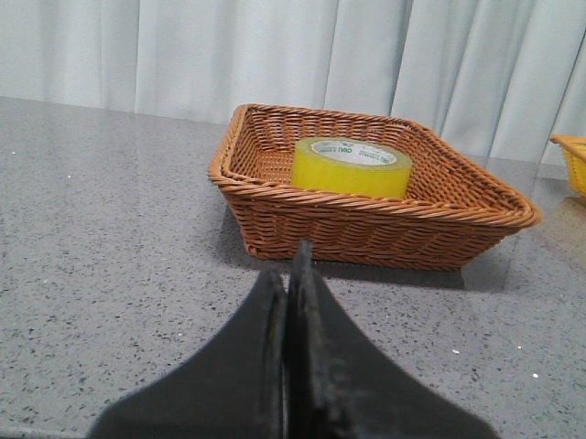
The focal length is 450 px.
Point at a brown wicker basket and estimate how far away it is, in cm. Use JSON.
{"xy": [456, 212], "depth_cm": 29.9}
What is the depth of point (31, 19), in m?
0.70
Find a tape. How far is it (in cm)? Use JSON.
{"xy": [342, 165], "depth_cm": 37.7}
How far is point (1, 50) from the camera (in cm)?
71.4
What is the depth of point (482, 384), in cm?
24.3
